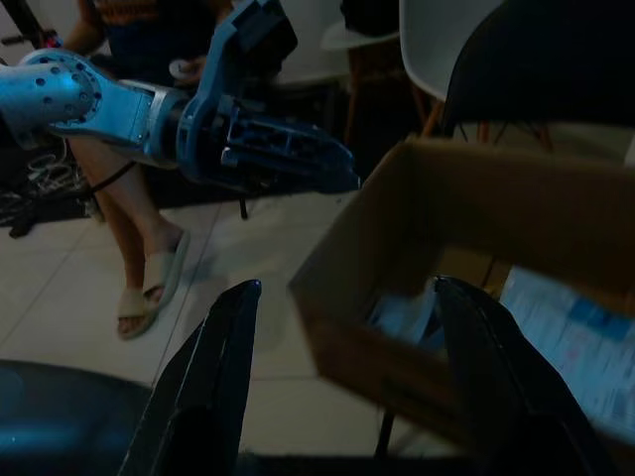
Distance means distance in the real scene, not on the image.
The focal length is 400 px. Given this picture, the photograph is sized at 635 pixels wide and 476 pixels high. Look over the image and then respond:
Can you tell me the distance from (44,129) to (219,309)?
254 millimetres

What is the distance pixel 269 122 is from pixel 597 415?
1.360ft

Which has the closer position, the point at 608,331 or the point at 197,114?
the point at 197,114

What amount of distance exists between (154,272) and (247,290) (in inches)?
44.62

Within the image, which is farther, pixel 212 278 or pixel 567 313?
pixel 212 278

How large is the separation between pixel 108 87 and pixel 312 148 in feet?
0.480

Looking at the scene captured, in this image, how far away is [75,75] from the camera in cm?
25.7

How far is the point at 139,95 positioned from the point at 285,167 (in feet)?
0.387

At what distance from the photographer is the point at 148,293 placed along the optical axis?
113.5cm

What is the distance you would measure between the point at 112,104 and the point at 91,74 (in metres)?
0.021

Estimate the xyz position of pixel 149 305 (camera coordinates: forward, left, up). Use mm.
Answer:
(1114, 466, -209)

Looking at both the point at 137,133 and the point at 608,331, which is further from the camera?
the point at 608,331

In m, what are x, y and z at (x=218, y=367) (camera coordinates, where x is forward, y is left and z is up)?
(0.074, 0.018, -0.025)

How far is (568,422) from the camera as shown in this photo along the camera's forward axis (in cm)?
6.3

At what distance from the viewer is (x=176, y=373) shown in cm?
7.2

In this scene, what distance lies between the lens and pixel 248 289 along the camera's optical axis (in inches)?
3.86

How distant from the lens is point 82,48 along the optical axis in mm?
1023

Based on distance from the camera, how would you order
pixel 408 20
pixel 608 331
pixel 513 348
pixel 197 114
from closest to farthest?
pixel 513 348 → pixel 197 114 → pixel 608 331 → pixel 408 20

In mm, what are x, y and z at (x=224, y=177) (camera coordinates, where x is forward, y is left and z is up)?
(272, 63, 36)

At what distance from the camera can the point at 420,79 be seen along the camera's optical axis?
95.1 centimetres

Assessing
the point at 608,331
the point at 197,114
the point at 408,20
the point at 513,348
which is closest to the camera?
the point at 513,348

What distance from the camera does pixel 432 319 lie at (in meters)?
0.529

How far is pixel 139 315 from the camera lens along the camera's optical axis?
43.88 inches
